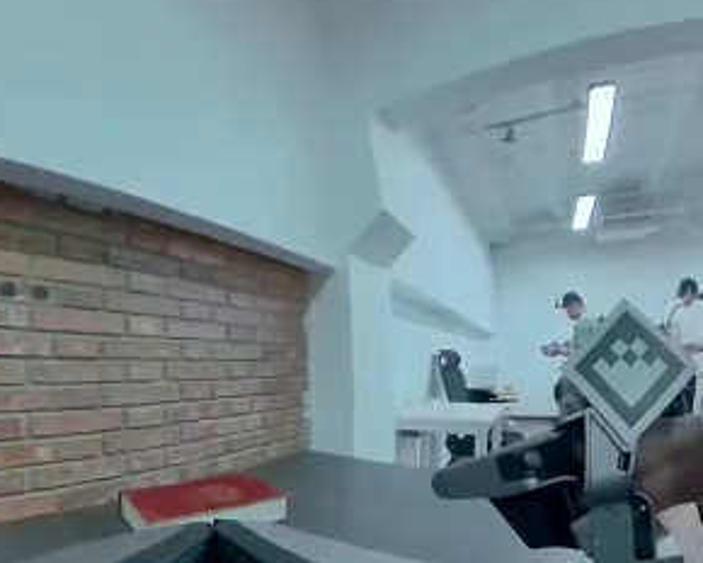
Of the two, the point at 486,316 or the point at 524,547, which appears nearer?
the point at 524,547

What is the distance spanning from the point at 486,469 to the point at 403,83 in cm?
173.2

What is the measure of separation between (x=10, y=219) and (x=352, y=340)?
3.969ft

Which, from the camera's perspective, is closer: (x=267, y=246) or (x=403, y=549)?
(x=403, y=549)

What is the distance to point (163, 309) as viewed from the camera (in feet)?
2.95

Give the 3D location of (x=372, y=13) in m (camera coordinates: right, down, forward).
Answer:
(0.185, -1.349, 1.754)

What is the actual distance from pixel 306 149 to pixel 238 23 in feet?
1.82

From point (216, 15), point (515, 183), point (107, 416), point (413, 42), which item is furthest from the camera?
point (515, 183)

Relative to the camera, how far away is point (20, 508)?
448 mm

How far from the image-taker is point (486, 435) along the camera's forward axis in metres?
1.83

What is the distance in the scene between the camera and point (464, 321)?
400.2cm

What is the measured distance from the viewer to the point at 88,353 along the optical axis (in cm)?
67.8

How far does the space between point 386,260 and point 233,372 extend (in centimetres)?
96.3

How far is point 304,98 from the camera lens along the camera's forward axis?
155.0 cm

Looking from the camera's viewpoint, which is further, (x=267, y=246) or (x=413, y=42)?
(x=413, y=42)

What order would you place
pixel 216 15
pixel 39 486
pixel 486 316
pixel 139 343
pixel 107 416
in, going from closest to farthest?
pixel 39 486 < pixel 107 416 < pixel 139 343 < pixel 216 15 < pixel 486 316

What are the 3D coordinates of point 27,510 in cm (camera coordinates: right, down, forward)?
(-64.1, 48.0, 46.0)

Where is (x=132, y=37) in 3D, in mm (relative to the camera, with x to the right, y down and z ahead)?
(-521, -685, 783)

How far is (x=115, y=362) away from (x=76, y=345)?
112 millimetres

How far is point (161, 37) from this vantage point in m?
0.88

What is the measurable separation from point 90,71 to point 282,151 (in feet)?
2.38

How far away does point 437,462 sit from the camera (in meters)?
2.92

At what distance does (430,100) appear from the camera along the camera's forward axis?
168.0cm
